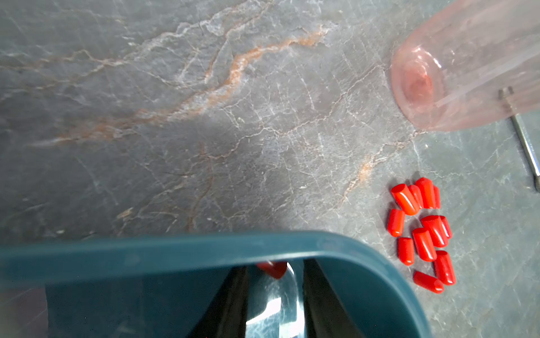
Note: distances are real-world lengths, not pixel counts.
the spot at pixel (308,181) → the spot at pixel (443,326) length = 6.6 inches
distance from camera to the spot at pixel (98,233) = 3.3 inches
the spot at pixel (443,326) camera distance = 6.1 inches
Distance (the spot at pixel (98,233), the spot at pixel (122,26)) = 3.7 inches
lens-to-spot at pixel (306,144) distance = 5.0 inches
